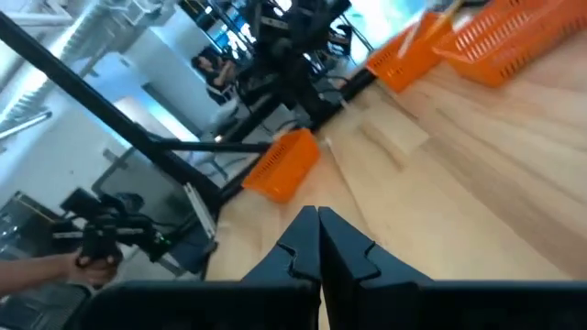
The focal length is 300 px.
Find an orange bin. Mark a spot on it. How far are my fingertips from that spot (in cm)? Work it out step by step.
Where the fingertips would meet: at (320, 217), depth ≈ 10.9 cm
Orange bin: at (276, 177), depth ≈ 54.5 cm
Ahead = object depth − fingertip depth = 54.5 − 10.9 = 43.6 cm
Right of the fingertips ≈ -3.8 cm
Down from the fingertips ≈ 0.2 cm
Total distance = √(ahead² + right² + down²) = √(43.6² + (-3.8)² + 0.2²) = 43.8 cm
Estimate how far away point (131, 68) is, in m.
3.811
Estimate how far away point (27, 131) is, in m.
3.108
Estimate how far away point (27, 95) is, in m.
3.068
